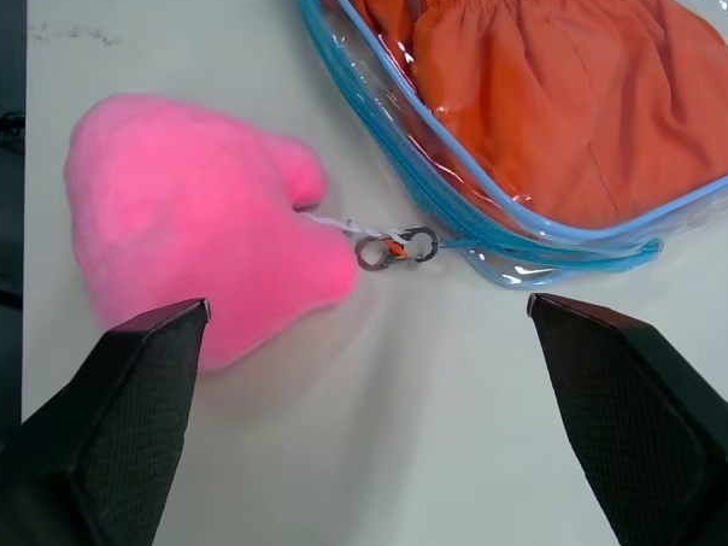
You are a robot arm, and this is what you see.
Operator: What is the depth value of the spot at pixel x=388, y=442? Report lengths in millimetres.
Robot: About 179 millimetres from the camera.
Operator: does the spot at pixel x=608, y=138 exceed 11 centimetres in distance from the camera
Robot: yes
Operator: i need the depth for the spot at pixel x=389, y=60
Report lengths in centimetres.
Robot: The camera is 20.2 centimetres from the spot at pixel x=389, y=60.
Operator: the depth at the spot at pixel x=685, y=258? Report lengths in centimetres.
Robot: 21.0 centimetres.
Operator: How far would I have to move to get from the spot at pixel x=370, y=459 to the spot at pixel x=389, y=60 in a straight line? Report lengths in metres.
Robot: 0.162 metres or so.
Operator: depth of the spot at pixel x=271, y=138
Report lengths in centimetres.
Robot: Depth: 17.6 centimetres.
